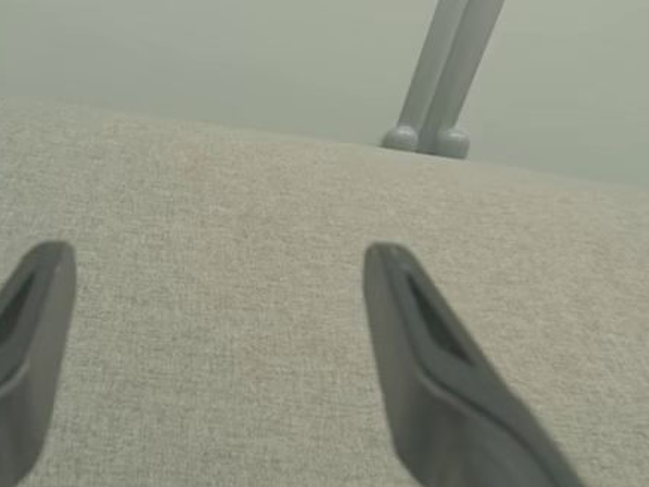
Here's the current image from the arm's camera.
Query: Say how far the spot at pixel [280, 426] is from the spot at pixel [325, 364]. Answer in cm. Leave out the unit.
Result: 3.7
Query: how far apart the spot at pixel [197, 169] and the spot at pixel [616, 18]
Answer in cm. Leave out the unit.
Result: 58.5
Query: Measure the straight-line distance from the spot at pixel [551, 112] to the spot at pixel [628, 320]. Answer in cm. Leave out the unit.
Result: 53.6
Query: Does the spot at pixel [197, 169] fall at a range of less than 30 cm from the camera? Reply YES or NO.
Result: NO
